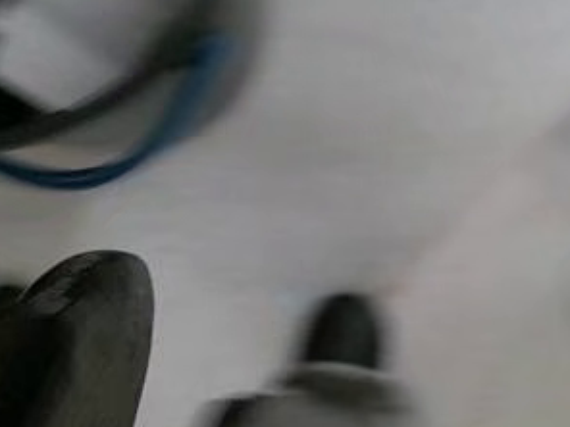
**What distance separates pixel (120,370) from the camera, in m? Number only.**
0.090

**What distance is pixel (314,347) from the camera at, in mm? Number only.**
602

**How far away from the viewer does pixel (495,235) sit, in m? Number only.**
0.611

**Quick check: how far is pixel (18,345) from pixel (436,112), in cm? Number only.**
57.3

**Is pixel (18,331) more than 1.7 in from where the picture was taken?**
yes

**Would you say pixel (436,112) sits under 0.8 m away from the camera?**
yes

